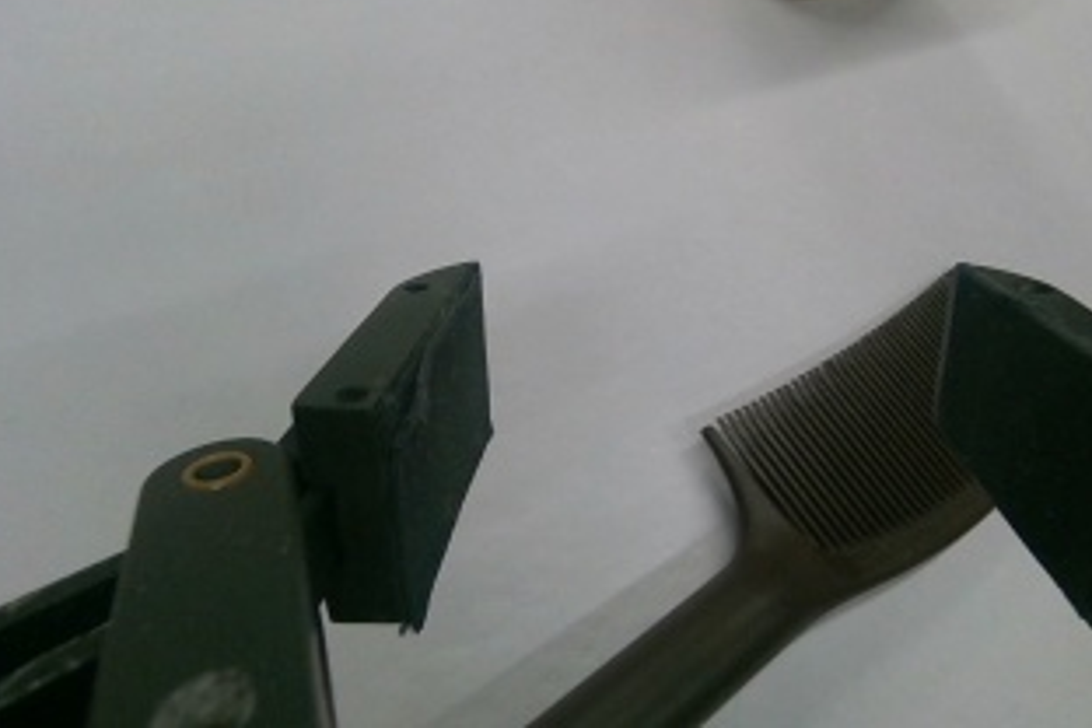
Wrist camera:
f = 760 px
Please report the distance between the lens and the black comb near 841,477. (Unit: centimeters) 17.8 cm
